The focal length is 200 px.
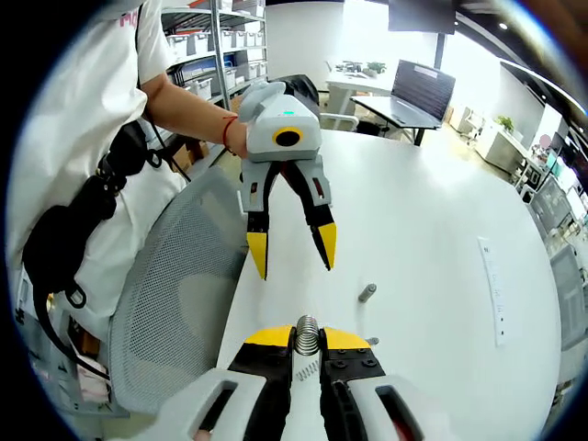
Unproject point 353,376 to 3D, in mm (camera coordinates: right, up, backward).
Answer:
(20, -57, -62)

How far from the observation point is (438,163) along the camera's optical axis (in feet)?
1.879

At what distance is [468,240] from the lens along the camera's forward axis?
1.231 feet

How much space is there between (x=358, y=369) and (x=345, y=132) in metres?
0.759

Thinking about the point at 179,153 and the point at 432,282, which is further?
the point at 179,153

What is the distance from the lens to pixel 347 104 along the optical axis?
168.2 centimetres

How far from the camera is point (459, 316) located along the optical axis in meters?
0.272

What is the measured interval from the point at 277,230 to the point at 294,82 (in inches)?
41.51

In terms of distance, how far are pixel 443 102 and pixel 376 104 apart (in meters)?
0.298

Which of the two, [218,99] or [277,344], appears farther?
[218,99]

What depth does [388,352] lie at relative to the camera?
0.837ft

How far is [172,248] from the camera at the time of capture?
26.3cm

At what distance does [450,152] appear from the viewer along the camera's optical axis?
2145mm

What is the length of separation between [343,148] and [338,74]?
215.9 centimetres

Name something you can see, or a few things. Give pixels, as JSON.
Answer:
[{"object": "grey mesh chair", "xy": [175, 304]}]

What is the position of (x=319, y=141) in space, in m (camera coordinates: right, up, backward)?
(0.016, 0.094, -0.180)

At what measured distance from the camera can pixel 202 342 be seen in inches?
10.48

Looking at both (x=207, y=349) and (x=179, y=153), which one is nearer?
(x=207, y=349)
